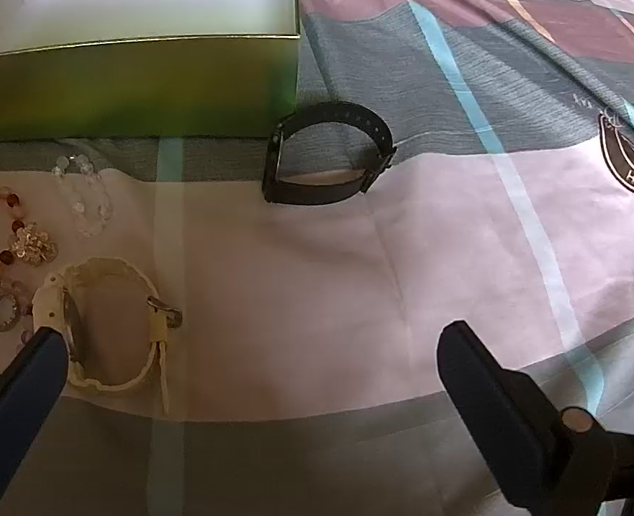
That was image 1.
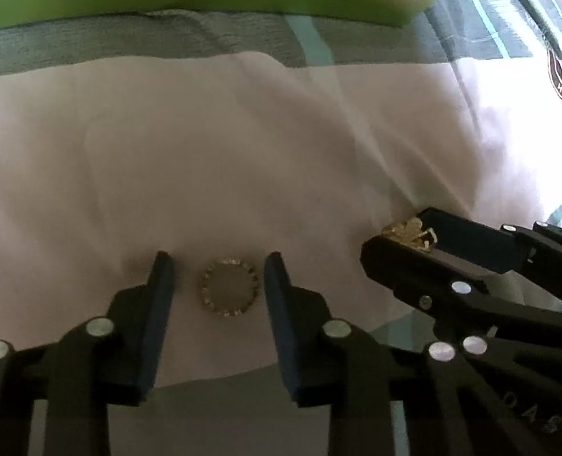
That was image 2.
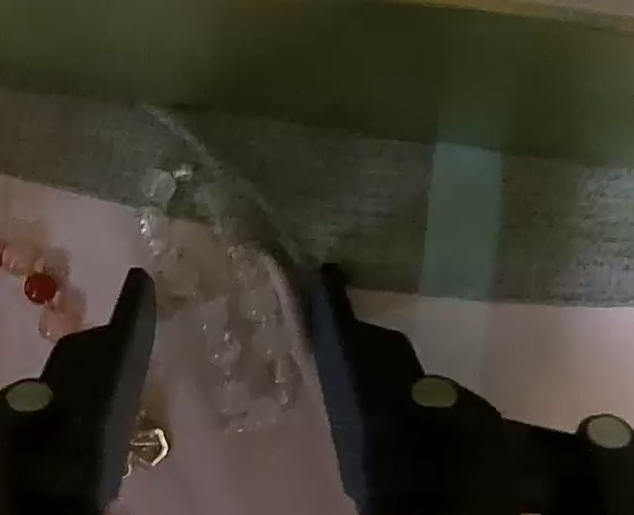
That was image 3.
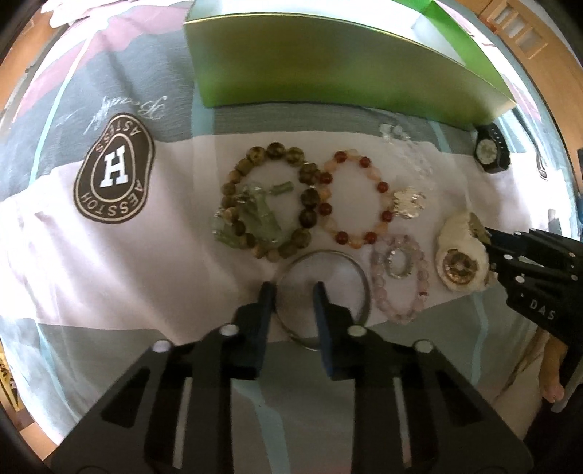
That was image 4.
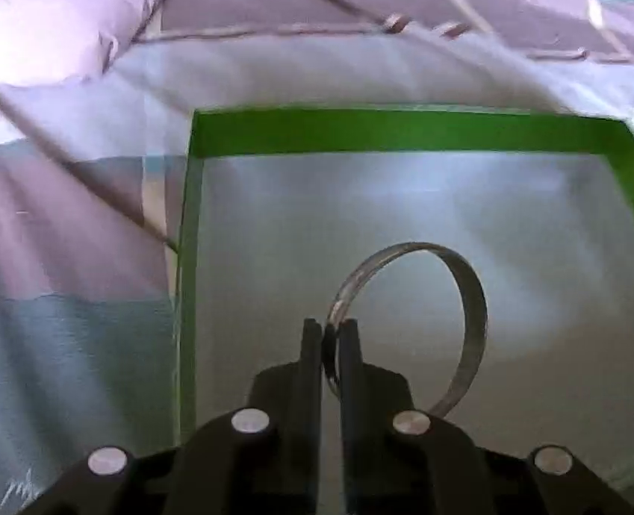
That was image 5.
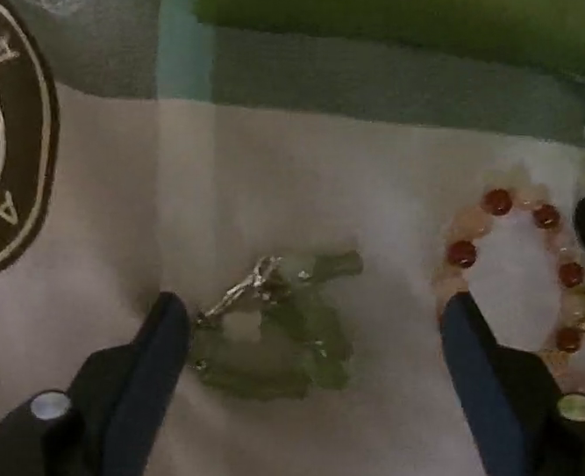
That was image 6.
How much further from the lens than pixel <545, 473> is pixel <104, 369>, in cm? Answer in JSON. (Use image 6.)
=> {"result_cm": 2.4}
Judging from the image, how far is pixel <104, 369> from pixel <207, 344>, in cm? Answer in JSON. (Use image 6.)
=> {"result_cm": 4.0}
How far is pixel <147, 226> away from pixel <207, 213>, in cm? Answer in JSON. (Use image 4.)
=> {"result_cm": 4.0}
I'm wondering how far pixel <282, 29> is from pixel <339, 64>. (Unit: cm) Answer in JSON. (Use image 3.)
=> {"result_cm": 1.3}
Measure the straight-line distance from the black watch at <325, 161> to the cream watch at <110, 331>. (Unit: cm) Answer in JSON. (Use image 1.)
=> {"result_cm": 15.0}
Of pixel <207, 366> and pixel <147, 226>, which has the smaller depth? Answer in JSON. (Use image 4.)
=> {"result": "pixel <207, 366>"}
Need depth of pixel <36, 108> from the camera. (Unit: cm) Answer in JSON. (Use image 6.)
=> {"result_cm": 12.2}
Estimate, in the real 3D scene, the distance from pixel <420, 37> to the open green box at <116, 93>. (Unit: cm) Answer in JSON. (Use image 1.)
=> {"result_cm": 23.5}
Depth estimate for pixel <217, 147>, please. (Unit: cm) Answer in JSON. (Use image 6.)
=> {"result_cm": 13.3}
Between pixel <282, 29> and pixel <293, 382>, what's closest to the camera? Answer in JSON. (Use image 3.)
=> {"result": "pixel <282, 29>"}
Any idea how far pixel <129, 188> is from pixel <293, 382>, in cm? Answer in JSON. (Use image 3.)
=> {"result_cm": 5.8}
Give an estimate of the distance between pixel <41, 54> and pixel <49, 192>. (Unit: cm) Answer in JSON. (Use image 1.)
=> {"result_cm": 8.2}
